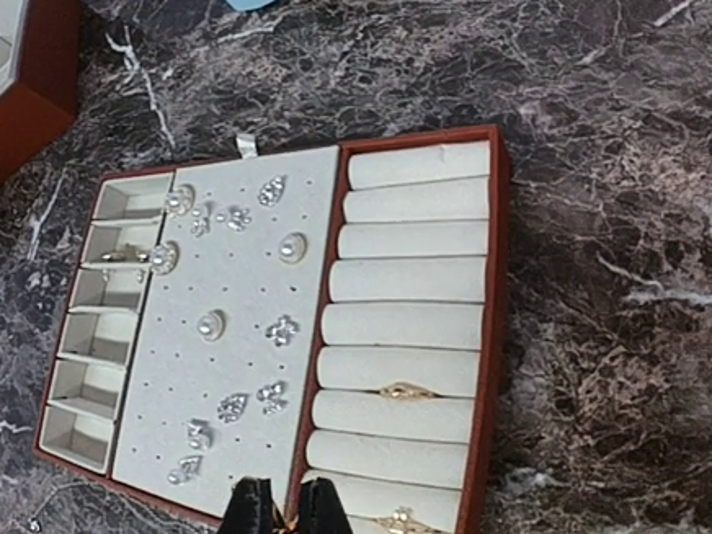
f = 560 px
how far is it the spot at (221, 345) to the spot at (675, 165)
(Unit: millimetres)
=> Close to 185 mm.
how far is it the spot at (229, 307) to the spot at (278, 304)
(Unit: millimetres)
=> Close to 23 mm.
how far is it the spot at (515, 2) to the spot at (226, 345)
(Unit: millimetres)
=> Close to 198 mm.
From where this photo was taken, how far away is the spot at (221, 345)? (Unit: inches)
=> The spot at (221, 345) sits about 8.4 in away.
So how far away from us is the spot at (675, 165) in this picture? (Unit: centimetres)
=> 18.2 cm or so.
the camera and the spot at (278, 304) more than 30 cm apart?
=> no
